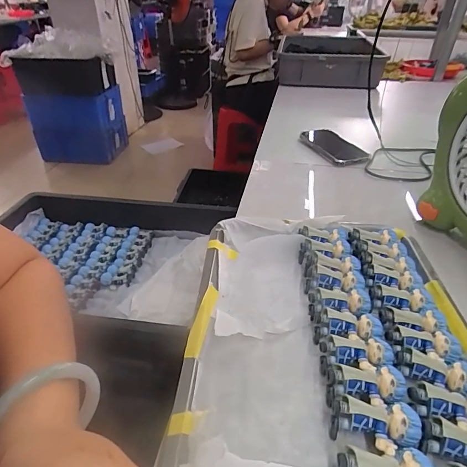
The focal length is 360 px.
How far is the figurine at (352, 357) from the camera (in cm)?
31.2
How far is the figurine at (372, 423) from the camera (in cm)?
26.1
